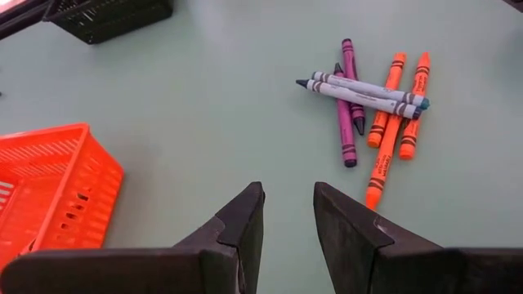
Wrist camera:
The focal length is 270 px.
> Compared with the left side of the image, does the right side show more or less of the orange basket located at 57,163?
less
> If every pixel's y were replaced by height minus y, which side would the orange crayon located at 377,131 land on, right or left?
right
